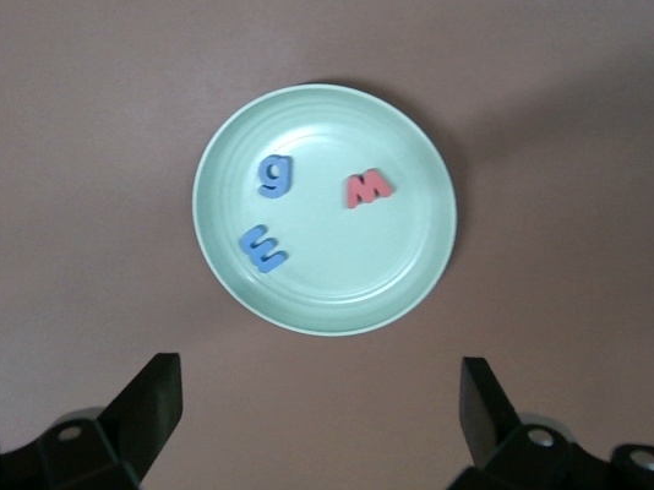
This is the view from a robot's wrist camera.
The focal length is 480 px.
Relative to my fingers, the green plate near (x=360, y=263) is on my right.
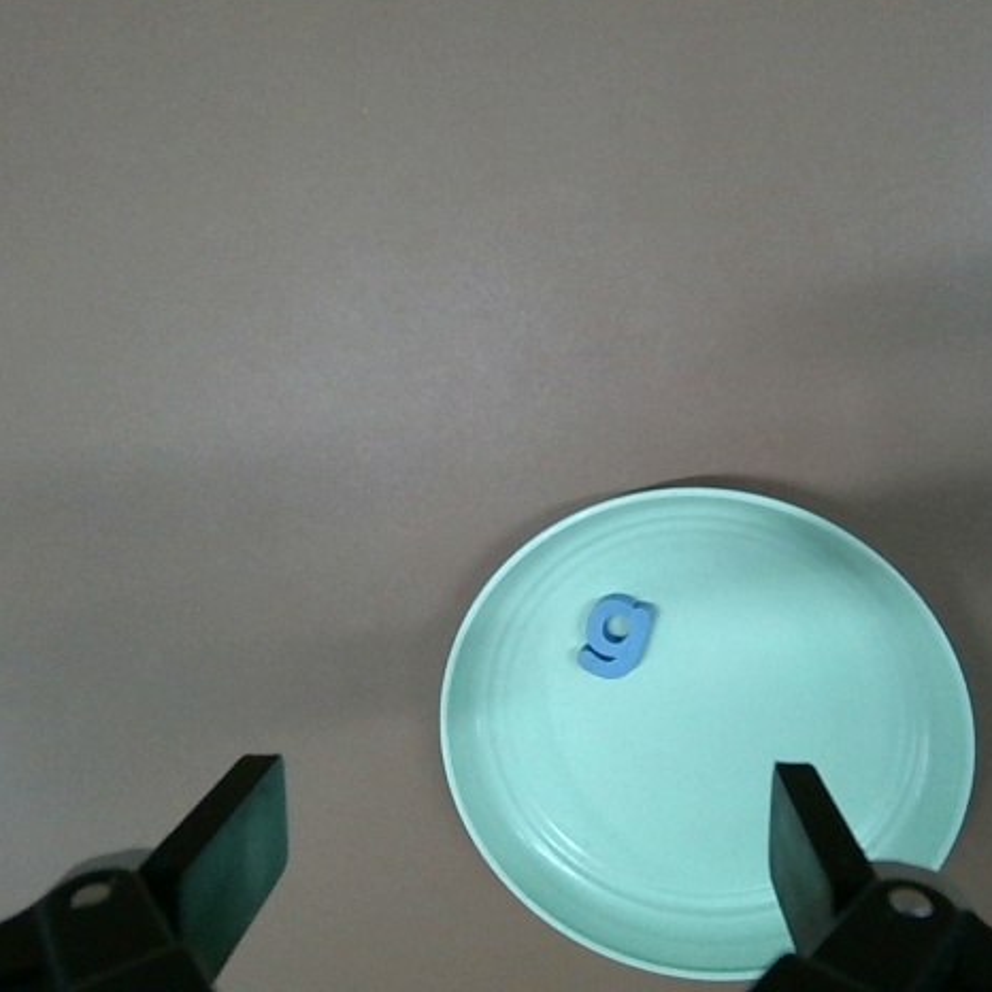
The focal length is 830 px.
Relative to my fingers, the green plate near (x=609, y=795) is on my right.
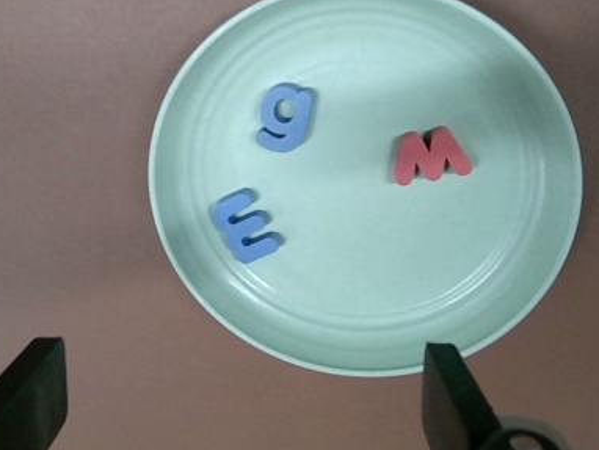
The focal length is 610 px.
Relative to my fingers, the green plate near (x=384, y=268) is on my right.
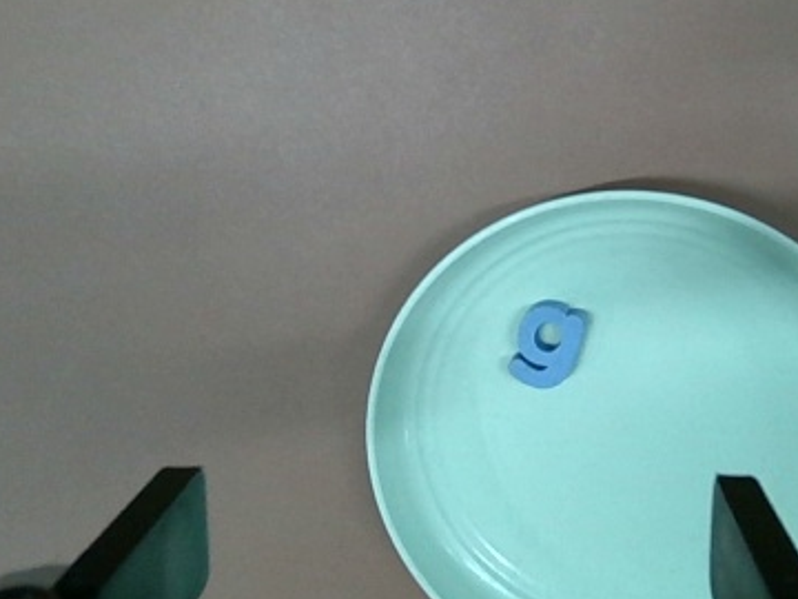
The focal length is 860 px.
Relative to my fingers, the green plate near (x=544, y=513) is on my right.
